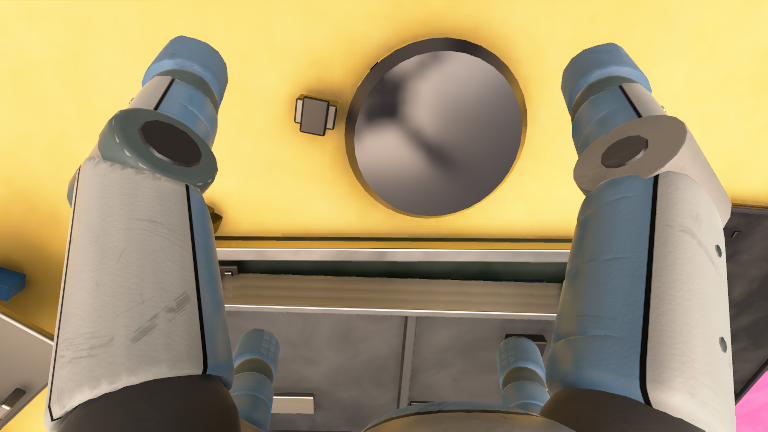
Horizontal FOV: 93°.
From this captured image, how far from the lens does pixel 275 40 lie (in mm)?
275

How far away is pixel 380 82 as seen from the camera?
0.259 metres

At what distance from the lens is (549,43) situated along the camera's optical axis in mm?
284

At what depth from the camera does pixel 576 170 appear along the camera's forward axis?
0.080 meters

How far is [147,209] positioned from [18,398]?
1.170 feet

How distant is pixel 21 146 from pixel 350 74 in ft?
0.929

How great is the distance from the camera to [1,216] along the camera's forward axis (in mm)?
335

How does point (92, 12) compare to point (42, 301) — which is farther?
point (42, 301)

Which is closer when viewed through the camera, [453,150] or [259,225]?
[453,150]

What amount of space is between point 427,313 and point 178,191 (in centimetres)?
27.2

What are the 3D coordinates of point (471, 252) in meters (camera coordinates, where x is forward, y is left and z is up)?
(0.344, -0.083, -0.034)

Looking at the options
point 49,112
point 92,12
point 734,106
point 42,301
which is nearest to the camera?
point 92,12

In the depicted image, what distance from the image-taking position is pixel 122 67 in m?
0.280

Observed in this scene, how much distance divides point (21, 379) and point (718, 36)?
0.609 meters

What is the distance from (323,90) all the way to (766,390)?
697 millimetres

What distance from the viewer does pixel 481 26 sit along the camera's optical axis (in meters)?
0.276

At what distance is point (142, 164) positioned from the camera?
6.7cm

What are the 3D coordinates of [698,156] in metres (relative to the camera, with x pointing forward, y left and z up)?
(0.066, -0.057, 0.011)

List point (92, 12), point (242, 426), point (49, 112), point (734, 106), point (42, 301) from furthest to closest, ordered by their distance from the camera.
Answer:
1. point (42, 301)
2. point (734, 106)
3. point (49, 112)
4. point (92, 12)
5. point (242, 426)

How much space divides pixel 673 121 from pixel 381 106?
0.706ft

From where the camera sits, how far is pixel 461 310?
314 millimetres

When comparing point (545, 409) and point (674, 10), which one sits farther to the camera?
point (674, 10)

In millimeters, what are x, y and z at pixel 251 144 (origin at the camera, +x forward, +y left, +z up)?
(312, 114, 61)
